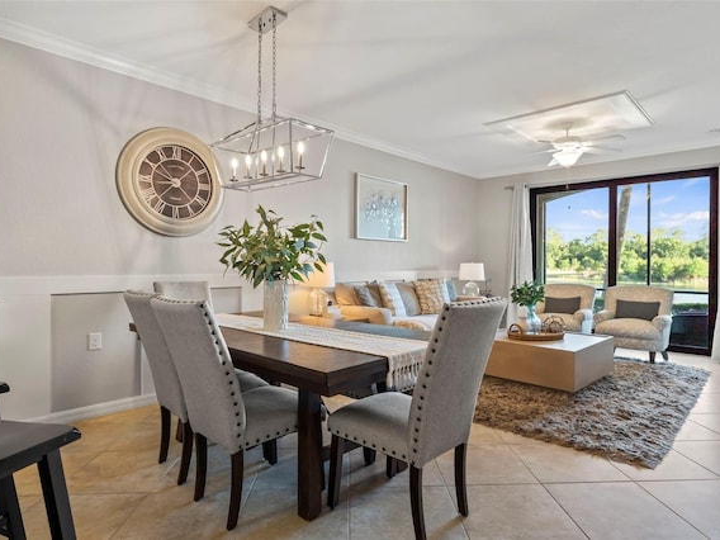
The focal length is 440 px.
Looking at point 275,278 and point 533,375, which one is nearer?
point 275,278

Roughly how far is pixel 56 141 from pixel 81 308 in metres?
1.13

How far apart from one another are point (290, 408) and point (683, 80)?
3.81 metres

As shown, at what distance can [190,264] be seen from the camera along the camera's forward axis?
11.8 ft

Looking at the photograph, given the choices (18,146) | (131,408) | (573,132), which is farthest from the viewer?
(573,132)

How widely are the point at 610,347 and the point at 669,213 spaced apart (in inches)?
108

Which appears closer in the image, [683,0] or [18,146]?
[683,0]

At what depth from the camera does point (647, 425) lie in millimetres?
2831

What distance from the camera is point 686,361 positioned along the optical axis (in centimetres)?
480

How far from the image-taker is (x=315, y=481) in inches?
73.4

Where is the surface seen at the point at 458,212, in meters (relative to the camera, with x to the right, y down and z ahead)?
(1.50, -0.88, 6.63)

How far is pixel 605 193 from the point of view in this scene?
5.98m

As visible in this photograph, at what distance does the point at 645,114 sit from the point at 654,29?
66.8 inches

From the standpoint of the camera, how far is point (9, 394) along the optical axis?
2782 mm

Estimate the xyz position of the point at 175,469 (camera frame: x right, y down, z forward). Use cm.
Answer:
(-97, 105, 233)

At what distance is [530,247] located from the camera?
6491 millimetres

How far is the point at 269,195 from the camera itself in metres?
4.09

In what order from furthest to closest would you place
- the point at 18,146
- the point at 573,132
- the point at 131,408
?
the point at 573,132 → the point at 131,408 → the point at 18,146

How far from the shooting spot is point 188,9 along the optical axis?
253cm

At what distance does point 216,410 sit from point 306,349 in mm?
440

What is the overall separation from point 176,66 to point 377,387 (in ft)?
8.99

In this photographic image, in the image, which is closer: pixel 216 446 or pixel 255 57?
pixel 216 446

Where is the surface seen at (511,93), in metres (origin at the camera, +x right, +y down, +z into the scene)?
(1.29, -1.50, 3.68)
